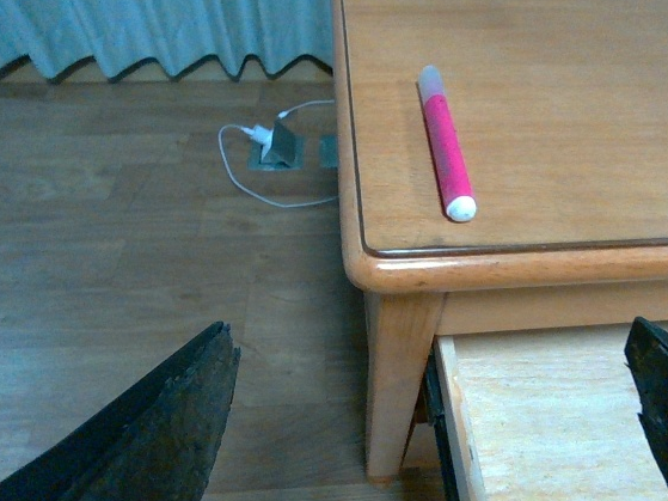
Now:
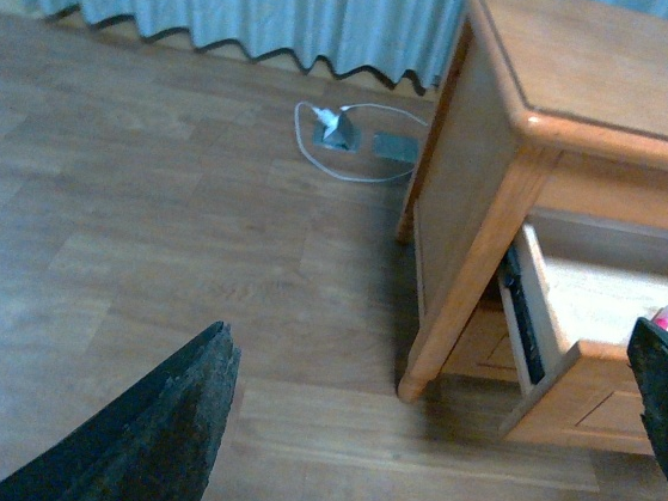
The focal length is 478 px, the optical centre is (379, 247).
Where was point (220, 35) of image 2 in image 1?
[131, 58]
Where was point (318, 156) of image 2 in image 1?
[257, 183]
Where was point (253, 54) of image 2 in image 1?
[172, 72]
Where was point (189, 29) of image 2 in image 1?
[95, 59]
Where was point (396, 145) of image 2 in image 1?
hidden
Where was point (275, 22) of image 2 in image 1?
[187, 30]
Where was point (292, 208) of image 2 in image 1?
[230, 259]
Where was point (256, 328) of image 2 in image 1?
hidden
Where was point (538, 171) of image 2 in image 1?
[421, 310]
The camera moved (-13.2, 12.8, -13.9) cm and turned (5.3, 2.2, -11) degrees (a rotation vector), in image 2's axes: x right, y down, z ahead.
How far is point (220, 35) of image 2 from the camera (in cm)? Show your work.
In image 1: (131, 58)
Lens distortion: small
Corrected for the turn = (131, 58) rotated by (-5.3, -2.2, 11) degrees = (153, 60)
Parallax in x = 153 - 220 = -67 px
Pixels from centre = 153 - 379 = -226 px
Depth = (focal length * move right - pixels from centre * move ahead) / parallax = (478 * (-13.2) - (-226) * (-13.9)) / (-67) = (-6309.6 - 3141.4) / (-67) = -9451 / (-67) = 141.1 cm
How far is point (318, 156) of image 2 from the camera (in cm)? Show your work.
In image 1: (257, 183)
Lens distortion: small
Corrected for the turn = (257, 183) rotated by (-5.3, -2.2, 11) degrees = (249, 203)
Parallax in x = 249 - 318 = -69 px
Pixels from centre = 249 - 379 = -130 px
Depth = (focal length * move right - pixels from centre * move ahead) / parallax = (478 * (-13.2) - (-130) * (-13.9)) / (-69) = (-6309.6 - 1807) / (-69) = -8116.6 / (-69) = 117.6 cm
